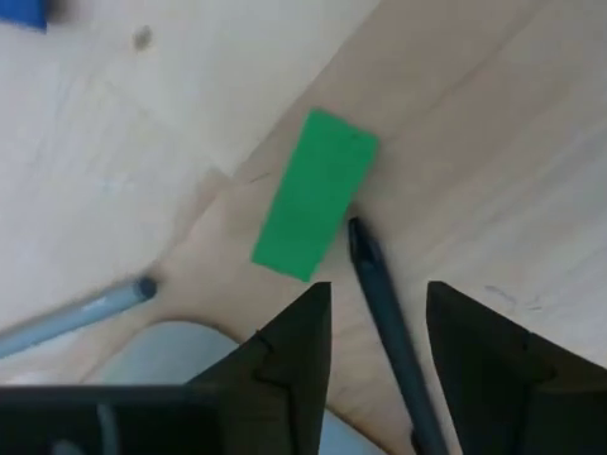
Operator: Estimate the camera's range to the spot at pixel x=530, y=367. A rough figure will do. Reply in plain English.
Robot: 0.06 m.
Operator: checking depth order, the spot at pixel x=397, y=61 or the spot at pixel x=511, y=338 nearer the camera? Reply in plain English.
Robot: Closer: the spot at pixel x=511, y=338
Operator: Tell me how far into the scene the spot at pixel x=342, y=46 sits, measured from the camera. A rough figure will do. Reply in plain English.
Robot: Its depth is about 0.10 m.
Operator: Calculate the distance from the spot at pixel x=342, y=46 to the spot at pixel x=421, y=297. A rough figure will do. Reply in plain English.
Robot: It comes to 0.08 m.
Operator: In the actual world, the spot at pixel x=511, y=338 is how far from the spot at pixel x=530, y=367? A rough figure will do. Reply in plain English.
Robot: About 0.01 m apart.
